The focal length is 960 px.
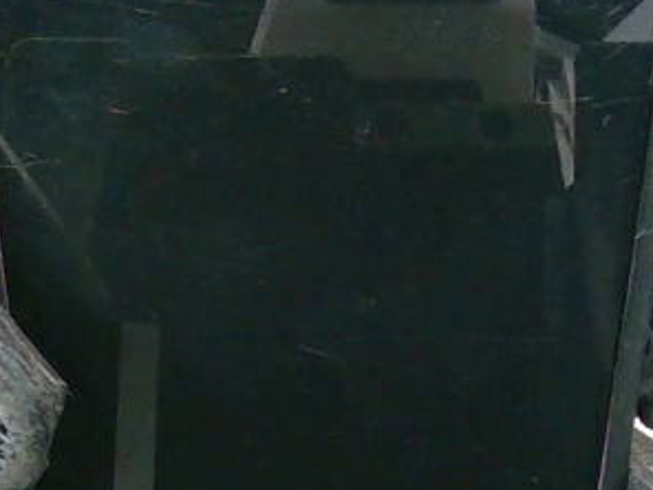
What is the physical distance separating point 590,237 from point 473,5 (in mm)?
27

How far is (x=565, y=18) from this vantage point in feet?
0.307

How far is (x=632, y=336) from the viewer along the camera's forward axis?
0.103m

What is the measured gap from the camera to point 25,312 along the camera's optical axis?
10.5 centimetres

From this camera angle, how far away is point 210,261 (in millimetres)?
102

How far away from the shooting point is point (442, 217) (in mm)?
100

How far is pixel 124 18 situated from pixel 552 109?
1.68 inches

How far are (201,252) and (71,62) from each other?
2.3 cm

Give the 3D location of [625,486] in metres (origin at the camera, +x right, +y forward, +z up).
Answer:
(0.035, 0.111, -0.029)

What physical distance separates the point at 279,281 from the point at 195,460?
0.025 meters

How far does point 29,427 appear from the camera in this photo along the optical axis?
0.318 ft

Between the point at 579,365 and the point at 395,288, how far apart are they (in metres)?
0.022

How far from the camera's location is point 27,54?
0.096 m

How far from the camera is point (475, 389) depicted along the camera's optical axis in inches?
4.19

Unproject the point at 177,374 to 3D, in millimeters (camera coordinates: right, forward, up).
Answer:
(-17, 107, -15)

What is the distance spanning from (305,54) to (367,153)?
12 mm

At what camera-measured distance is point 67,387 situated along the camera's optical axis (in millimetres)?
106

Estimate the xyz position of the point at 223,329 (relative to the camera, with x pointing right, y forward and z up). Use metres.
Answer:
(-0.011, 0.105, -0.009)
